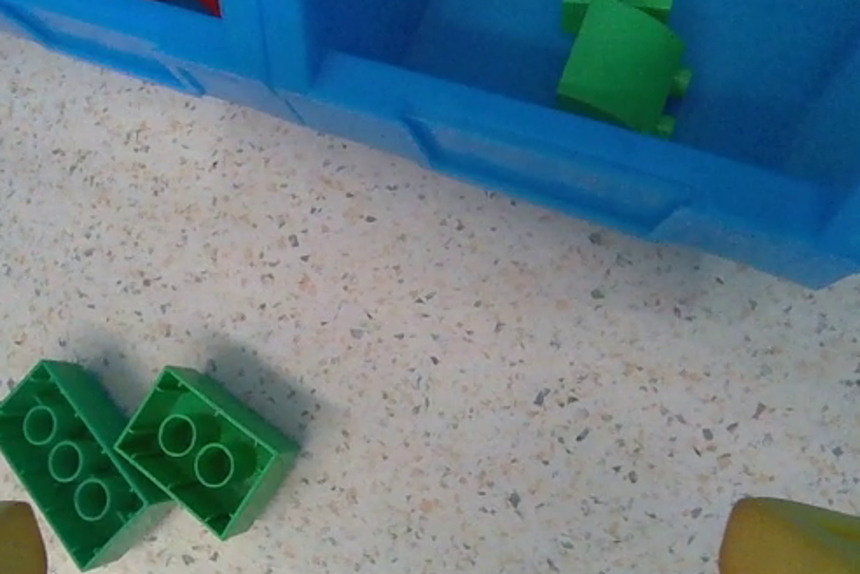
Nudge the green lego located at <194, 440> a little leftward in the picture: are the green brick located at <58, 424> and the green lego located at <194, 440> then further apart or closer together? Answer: closer together
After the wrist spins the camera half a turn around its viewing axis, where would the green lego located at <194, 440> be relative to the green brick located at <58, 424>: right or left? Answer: left
